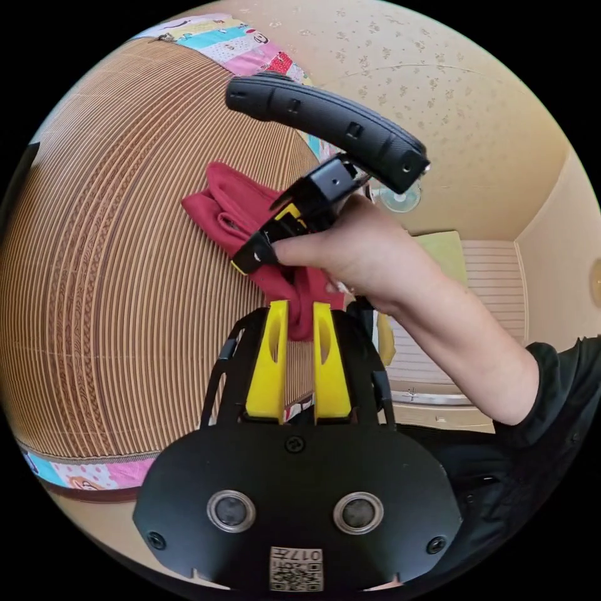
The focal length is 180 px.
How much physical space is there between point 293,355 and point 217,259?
249 mm

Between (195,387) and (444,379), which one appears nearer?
(195,387)

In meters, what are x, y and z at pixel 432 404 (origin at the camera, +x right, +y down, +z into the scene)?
(1.461, 1.096, 1.485)

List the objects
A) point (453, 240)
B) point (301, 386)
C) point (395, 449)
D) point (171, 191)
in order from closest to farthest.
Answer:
point (395, 449) → point (171, 191) → point (301, 386) → point (453, 240)

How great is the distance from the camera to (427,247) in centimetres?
189.1

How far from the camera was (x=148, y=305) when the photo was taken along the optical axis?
14.8 cm

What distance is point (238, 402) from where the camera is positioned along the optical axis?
0.062m

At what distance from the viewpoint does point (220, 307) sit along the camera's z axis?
0.759ft

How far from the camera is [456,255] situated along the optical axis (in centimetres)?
168.0

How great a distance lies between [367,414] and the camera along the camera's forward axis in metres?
0.060

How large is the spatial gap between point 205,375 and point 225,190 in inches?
10.04

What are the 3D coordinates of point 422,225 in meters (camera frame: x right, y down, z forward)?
(1.514, -1.038, 1.777)

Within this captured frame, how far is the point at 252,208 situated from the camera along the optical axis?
22.6 centimetres

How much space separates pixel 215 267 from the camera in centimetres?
22.4

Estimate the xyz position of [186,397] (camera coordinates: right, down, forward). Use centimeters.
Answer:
(-14.9, 11.4, 17.7)

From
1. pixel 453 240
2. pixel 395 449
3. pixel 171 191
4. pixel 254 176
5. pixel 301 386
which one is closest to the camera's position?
pixel 395 449

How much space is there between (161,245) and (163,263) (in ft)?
0.073

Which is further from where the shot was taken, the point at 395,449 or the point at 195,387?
the point at 195,387

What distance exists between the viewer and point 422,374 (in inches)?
79.76

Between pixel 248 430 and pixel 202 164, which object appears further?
pixel 202 164

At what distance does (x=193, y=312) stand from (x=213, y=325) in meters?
0.034

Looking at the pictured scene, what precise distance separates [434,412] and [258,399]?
2083 millimetres

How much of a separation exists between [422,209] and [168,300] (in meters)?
2.268
